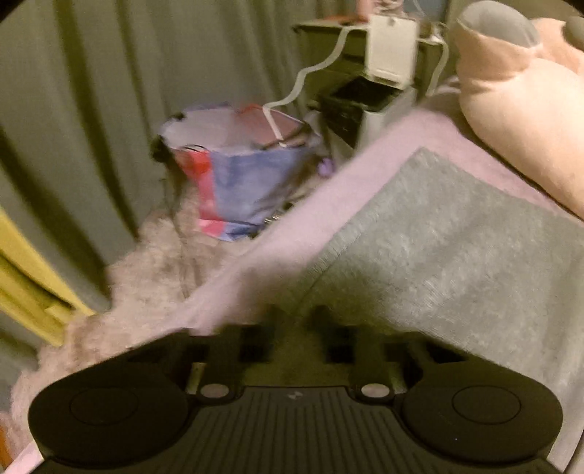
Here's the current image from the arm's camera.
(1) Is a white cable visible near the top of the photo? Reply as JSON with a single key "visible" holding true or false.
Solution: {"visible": true}
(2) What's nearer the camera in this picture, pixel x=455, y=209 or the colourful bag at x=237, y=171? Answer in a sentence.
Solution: Looking at pixel x=455, y=209 and the colourful bag at x=237, y=171, the camera sits closer to pixel x=455, y=209.
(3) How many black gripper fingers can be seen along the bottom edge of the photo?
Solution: There are two black gripper fingers.
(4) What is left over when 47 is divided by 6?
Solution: 5
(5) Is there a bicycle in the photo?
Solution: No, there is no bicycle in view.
